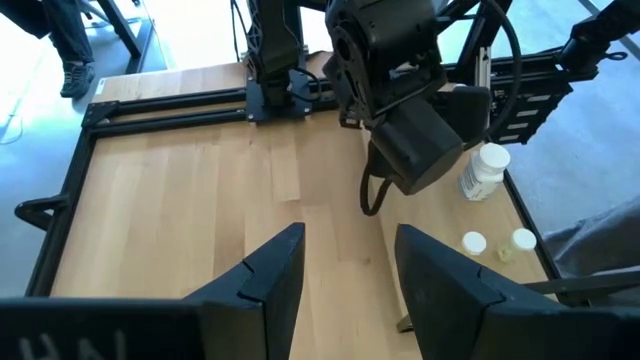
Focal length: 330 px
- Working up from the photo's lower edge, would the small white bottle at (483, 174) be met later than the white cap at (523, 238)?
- Yes.
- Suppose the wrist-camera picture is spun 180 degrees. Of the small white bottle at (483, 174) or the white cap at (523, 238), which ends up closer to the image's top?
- The white cap.
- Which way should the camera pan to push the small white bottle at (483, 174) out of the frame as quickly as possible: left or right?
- Left.
